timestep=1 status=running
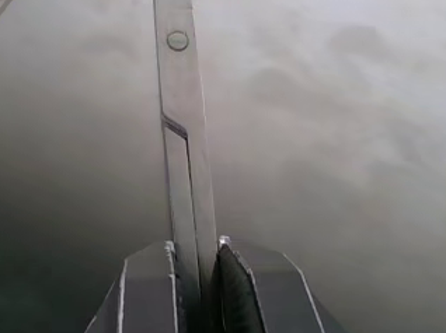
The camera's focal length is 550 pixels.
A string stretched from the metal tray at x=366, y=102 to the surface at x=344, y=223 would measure 33 mm.
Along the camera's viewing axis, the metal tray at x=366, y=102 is 134 mm out.
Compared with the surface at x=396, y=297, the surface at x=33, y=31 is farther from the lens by 21 mm.
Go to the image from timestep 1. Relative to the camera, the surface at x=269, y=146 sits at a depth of 123 mm.
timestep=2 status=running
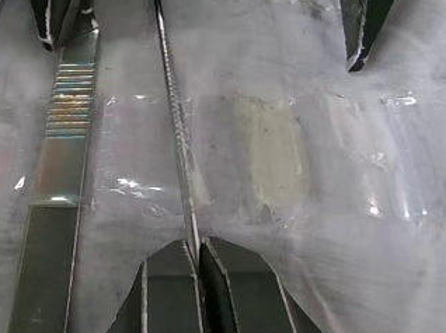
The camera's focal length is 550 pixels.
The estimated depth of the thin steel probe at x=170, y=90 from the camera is 128 mm.
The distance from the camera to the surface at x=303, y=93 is 129 mm.
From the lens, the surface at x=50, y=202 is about 108 mm away.
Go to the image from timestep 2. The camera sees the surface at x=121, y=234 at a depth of 105 mm.
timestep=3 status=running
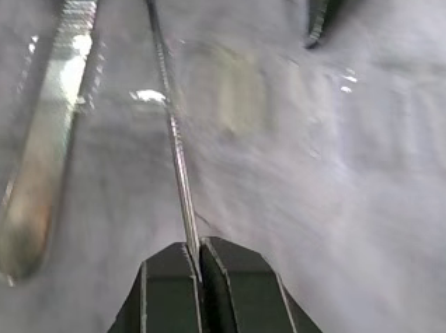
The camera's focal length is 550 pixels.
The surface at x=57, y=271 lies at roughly 114 mm from the camera.
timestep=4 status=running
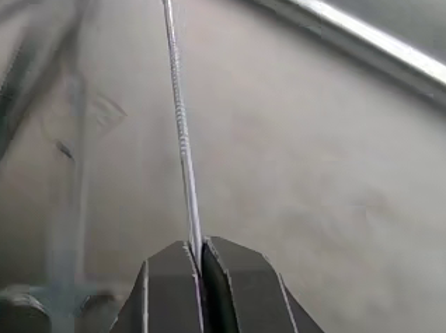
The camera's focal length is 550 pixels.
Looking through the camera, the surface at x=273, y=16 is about 202 mm away.
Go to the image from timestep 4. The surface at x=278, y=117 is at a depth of 173 mm.
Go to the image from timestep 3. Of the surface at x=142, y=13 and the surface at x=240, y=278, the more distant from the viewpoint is the surface at x=142, y=13.
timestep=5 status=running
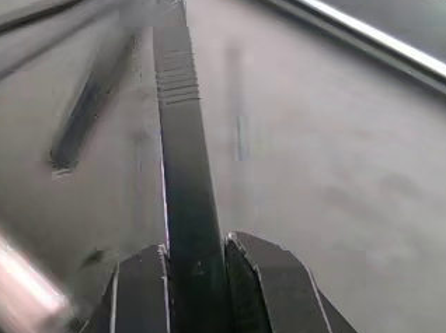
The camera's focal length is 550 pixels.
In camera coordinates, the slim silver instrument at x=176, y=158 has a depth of 112 mm.
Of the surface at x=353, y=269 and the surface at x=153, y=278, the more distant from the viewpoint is the surface at x=353, y=269.
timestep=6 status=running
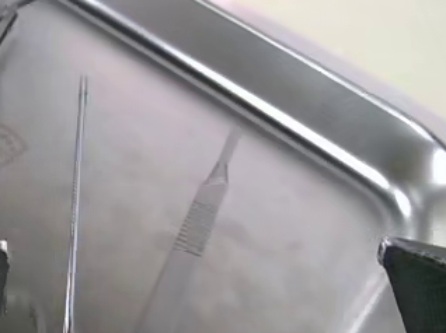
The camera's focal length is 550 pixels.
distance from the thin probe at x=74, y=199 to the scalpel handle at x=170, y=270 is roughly 41 mm
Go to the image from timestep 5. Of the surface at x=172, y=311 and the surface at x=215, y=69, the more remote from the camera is the surface at x=215, y=69.
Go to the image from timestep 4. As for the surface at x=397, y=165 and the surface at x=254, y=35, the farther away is the surface at x=254, y=35.
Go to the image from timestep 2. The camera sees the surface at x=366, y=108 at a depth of 127 mm.
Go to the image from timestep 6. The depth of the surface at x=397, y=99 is 218 mm.
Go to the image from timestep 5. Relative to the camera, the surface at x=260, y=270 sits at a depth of 79 mm.
